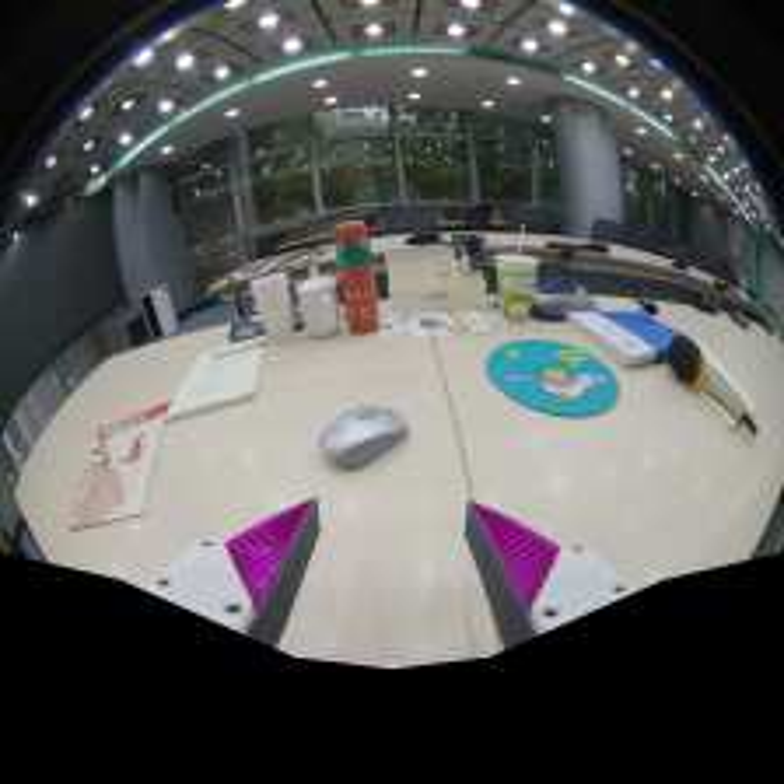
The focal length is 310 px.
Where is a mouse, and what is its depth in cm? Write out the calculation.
Pixel: (358, 435)
Opposite edges: (329, 459), (393, 410)
Size in pixels = sqrt((393 - 329)**2 + (459 - 410)**2) = 81 px
True size ~ 8.9 cm
Distance from the camera = focal length * true size / size in pixels = 310 * 8.9 / 81 = 34.1 cm
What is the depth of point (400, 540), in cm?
23.8
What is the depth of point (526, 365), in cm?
44.4
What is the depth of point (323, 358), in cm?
53.8
